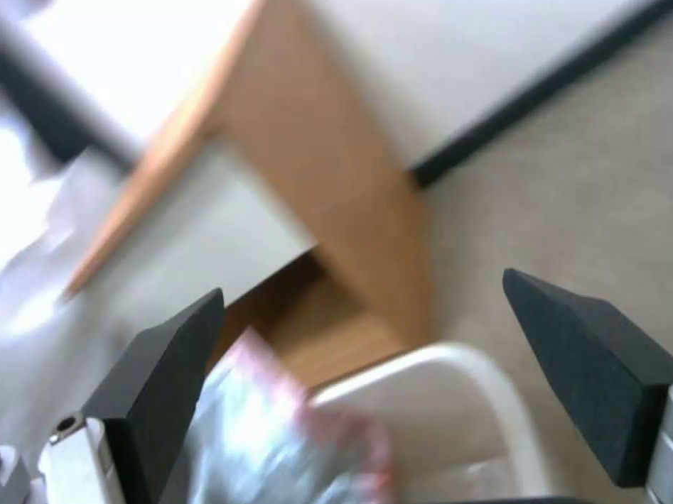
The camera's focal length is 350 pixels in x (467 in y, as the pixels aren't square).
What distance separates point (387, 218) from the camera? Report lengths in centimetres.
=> 58.0 cm
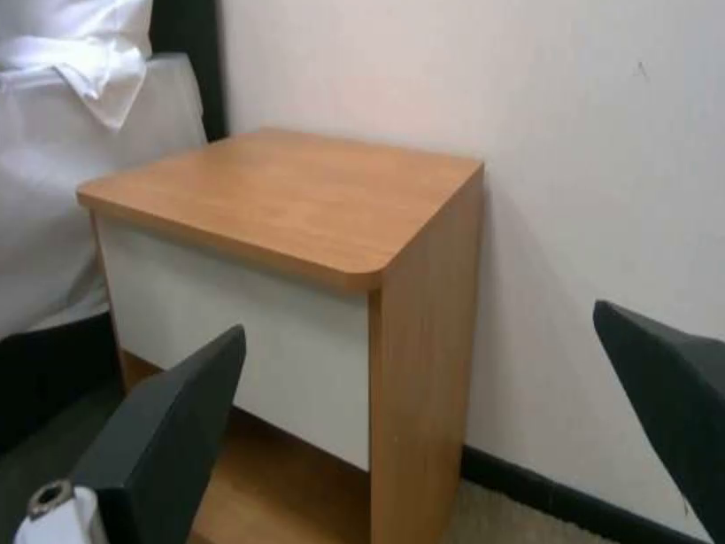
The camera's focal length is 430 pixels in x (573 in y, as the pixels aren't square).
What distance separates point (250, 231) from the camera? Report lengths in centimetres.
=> 40.1 cm
